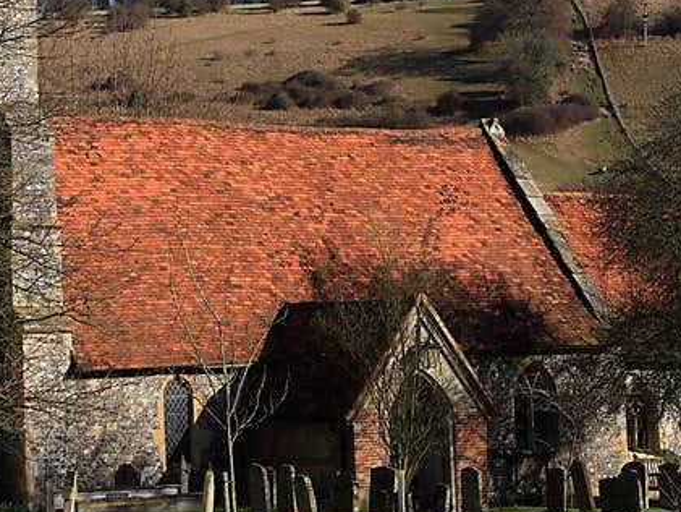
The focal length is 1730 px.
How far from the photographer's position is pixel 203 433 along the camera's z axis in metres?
35.8

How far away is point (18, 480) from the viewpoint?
34.0m

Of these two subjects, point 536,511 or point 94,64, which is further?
point 94,64

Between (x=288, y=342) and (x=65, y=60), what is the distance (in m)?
30.0

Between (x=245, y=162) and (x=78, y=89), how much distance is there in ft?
62.8

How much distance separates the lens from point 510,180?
44.6 m

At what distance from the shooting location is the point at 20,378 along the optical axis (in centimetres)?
3281

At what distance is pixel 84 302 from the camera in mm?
31068

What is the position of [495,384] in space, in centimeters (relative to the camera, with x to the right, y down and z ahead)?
(346, 287, 3895)

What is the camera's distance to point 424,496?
3620cm

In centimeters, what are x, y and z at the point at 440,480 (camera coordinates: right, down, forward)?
(211, 472, 3669)

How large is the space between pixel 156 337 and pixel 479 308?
7956 mm

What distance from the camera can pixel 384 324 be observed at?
3523 centimetres

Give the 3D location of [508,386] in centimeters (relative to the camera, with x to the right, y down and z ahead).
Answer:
(376, 292, 3912)

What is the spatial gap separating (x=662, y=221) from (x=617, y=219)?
338 cm

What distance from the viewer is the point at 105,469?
34703mm

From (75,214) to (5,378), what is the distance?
4.83m

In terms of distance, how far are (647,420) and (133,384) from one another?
41.3ft

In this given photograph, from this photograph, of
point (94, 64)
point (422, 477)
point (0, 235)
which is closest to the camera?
point (0, 235)

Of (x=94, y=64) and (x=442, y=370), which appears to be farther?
(x=94, y=64)

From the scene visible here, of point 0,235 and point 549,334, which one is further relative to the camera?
point 549,334

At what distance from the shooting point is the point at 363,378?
115 ft

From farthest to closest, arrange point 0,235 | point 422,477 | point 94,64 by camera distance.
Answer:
point 94,64 → point 422,477 → point 0,235
